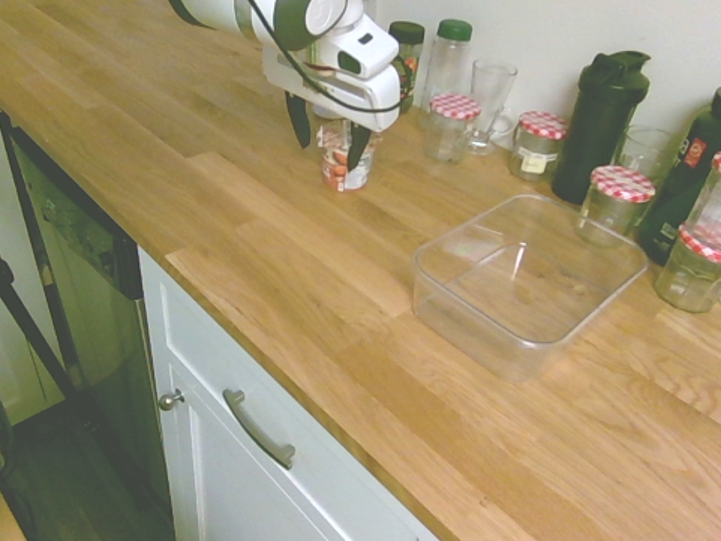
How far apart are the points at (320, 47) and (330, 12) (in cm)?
8.1
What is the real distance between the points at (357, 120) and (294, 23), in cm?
20.5
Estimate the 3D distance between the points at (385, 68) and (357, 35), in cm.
4.9
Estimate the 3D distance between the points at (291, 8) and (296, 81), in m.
0.21
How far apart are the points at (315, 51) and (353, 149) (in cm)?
15.1
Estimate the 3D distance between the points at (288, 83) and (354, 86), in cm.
11.0
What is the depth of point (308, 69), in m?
0.73
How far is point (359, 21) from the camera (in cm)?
65.5
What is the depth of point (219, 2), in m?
0.56
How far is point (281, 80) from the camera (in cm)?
76.8
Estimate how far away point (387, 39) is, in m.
0.66
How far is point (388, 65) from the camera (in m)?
0.67
